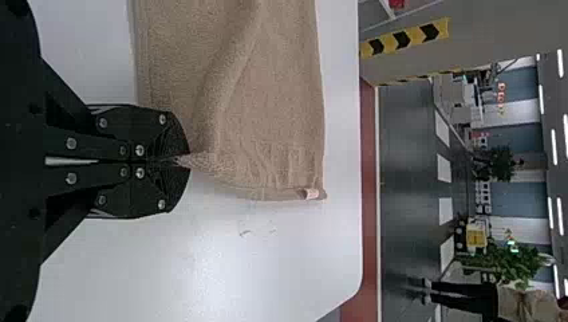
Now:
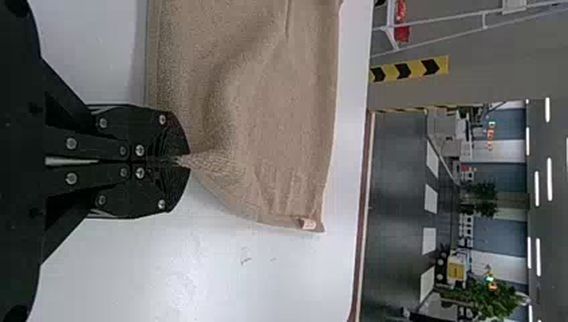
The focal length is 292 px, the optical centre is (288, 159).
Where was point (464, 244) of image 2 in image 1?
[482, 211]
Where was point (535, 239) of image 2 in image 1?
[555, 199]
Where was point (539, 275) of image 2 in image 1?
[562, 235]
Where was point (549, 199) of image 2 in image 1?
[567, 156]
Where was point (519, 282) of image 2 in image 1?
[541, 243]
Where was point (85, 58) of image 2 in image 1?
[51, 45]
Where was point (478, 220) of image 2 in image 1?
[495, 186]
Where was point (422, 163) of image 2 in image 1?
[432, 133]
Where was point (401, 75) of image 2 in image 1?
[400, 45]
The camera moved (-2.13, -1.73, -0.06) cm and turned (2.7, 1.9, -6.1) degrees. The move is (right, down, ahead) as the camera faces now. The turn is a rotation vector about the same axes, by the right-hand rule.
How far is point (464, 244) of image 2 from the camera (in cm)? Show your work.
Same point in image 1: (482, 211)
Lens distortion: small
Corrected for the turn = (482, 211) rotated by (-2.7, -1.9, 6.1) degrees = (463, 244)
Shift in x = 463 - 464 = -1 px, too small to triangulate
Depth by eye ≈ 1306.7 cm
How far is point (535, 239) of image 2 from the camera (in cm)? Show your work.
Same point in image 1: (555, 199)
Lens distortion: small
Corrected for the turn = (555, 199) rotated by (-2.7, -1.9, 6.1) degrees = (534, 239)
Shift in x = 534 - 535 = -1 px, too small to triangulate
Depth by eye ≈ 1028.2 cm
